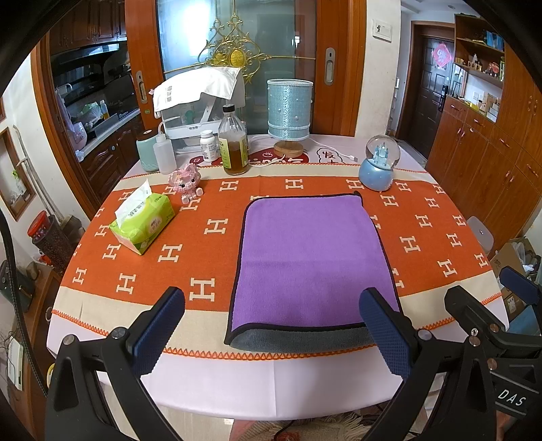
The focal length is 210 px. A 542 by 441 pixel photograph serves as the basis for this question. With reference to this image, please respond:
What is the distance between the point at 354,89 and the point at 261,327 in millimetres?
861

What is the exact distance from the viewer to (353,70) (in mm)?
579

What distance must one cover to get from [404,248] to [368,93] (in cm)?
65.9

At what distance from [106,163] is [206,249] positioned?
4.992 feet

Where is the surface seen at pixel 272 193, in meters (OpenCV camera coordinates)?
(0.007, -0.091, 0.511)

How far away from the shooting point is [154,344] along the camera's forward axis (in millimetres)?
70

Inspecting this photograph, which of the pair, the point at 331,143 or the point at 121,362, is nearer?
the point at 121,362

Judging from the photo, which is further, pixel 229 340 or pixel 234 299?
pixel 234 299

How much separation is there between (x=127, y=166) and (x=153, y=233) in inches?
63.44

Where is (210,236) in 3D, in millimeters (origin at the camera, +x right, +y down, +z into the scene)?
(-123, 13, 420)

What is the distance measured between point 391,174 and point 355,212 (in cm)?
17.1

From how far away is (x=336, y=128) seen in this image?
0.781 meters

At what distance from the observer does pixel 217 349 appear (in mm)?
269

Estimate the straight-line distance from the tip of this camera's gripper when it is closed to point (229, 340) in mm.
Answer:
183

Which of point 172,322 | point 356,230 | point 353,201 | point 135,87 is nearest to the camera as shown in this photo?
point 172,322

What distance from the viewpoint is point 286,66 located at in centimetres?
62.4

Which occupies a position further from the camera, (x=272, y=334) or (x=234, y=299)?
(x=234, y=299)

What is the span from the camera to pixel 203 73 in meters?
0.502

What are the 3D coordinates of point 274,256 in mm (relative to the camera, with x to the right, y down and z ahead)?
(9, 48, 379)

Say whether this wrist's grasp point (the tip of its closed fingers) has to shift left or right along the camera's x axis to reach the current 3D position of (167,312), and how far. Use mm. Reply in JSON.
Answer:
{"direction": "left", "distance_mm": 49}

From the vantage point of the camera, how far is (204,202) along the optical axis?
1.628 ft

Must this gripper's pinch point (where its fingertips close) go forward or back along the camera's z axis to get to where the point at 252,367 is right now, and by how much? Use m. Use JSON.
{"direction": "forward", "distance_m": 0.121}

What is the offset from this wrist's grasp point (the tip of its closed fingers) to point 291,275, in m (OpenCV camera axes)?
(0.038, 0.043, 0.220)

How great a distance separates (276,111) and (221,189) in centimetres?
27.8

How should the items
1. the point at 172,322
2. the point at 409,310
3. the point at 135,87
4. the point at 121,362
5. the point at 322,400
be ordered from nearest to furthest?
1. the point at 121,362
2. the point at 172,322
3. the point at 322,400
4. the point at 409,310
5. the point at 135,87

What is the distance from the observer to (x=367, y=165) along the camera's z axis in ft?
1.625

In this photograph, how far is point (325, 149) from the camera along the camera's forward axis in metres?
0.689
